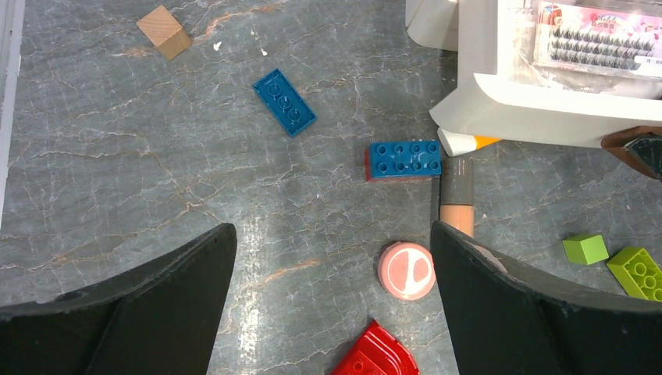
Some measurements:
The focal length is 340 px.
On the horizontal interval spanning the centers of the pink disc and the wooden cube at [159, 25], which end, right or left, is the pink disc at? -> Right
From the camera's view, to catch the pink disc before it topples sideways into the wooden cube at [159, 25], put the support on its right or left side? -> Left
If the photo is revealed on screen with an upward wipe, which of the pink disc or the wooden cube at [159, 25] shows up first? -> The pink disc
